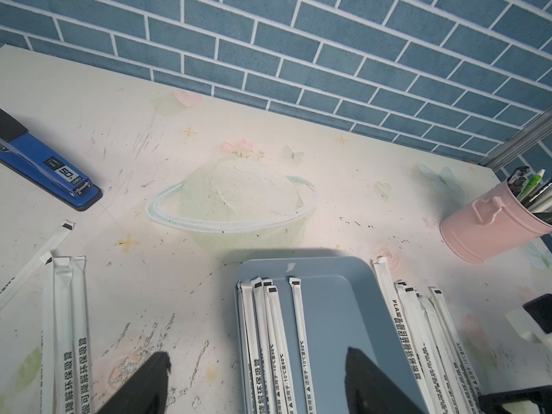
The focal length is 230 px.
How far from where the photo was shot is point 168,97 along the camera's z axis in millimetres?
437

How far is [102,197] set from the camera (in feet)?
0.936

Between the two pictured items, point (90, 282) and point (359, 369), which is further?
point (90, 282)

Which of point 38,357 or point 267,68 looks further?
point 267,68

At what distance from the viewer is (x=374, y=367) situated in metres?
0.080

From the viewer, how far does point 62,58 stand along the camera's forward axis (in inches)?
16.75

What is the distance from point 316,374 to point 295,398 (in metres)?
0.033

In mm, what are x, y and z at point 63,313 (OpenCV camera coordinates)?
(-209, 98, 205)

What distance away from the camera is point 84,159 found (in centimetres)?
30.6

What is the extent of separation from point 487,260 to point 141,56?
2.452ft

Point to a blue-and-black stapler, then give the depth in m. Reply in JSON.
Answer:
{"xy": [32, 158], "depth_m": 0.240}

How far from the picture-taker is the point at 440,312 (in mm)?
360

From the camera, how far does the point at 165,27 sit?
413 millimetres

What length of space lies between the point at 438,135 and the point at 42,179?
0.803 m

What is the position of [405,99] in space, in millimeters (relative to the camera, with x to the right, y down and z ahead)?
(284, -220, 557)

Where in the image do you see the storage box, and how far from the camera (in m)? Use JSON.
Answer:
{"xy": [336, 323], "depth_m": 0.294}

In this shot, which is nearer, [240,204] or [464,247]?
[240,204]

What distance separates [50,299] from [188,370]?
154mm

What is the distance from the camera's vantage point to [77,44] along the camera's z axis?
0.414 m
